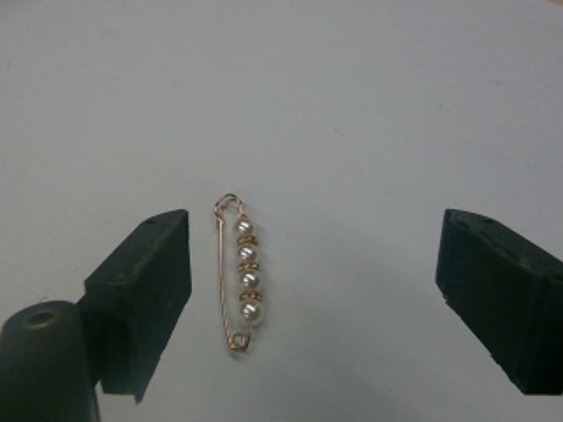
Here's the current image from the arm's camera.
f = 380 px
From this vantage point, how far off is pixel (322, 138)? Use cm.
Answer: Approximately 22.8 centimeters.
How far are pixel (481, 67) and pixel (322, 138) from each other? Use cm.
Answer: Approximately 13.7 centimeters.
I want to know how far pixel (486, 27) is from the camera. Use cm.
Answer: Approximately 29.7 centimeters.
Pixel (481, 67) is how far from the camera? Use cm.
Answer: Approximately 27.0 centimeters.
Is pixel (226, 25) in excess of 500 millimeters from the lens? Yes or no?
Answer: No.
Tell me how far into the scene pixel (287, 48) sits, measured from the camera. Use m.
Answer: Approximately 0.273 meters.
